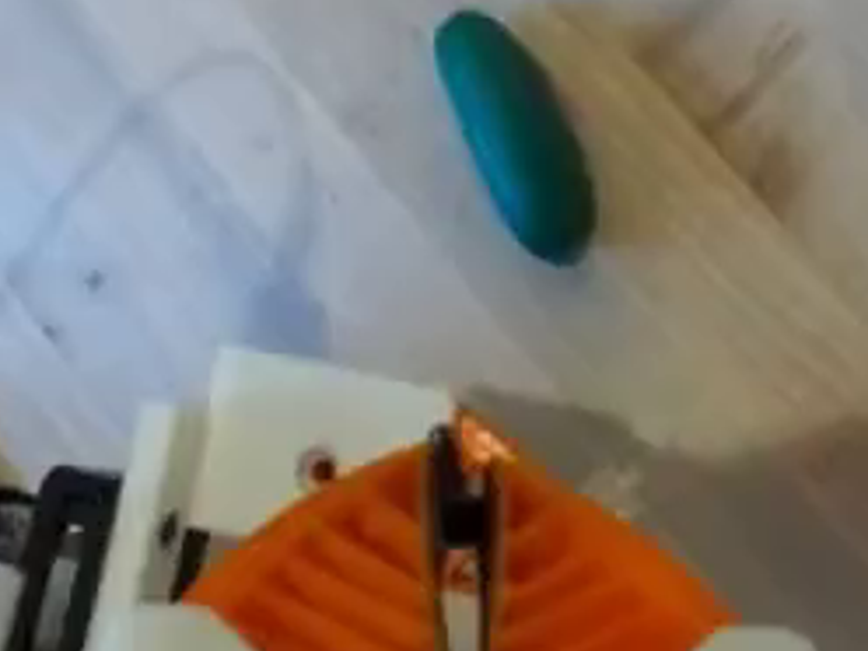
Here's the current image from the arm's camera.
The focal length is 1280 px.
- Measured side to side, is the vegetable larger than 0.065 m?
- No.
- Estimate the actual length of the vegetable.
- 0.090 m.
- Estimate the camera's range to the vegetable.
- 0.402 m.
